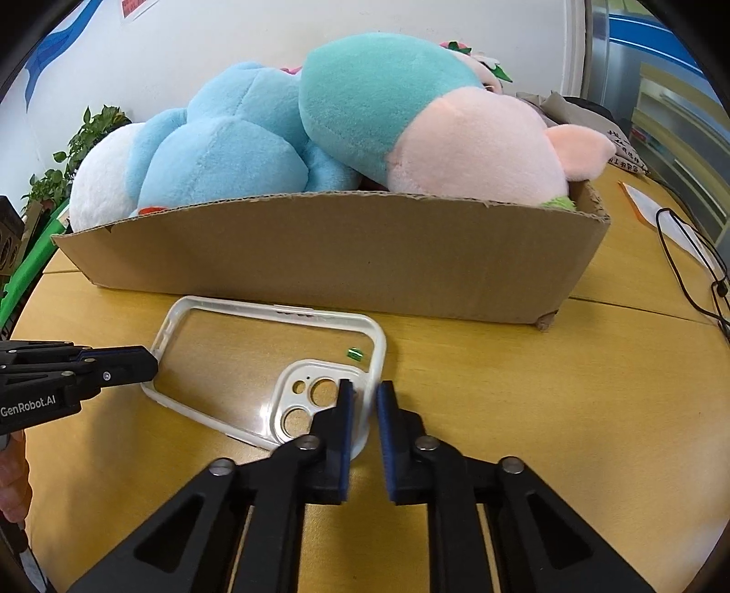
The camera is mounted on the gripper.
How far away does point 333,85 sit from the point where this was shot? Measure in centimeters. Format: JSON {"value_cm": 10.8}
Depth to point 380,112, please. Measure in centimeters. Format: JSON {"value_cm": 10.7}
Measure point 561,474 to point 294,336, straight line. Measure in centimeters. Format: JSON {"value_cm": 16.4}
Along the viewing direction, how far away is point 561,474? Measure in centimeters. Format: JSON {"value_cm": 9.3}
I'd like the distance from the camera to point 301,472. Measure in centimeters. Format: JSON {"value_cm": 6.8}
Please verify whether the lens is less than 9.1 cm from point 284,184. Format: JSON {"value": false}
